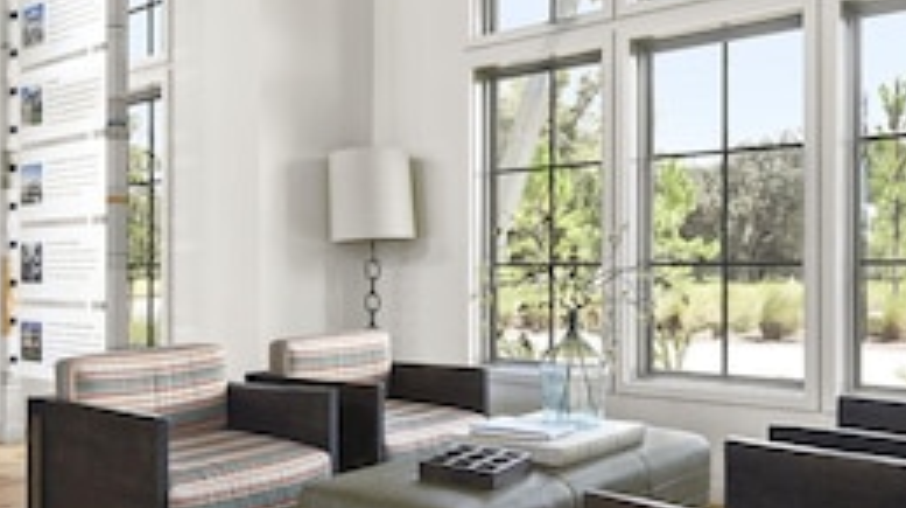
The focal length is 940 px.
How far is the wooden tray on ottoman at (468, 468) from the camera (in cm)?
259.4
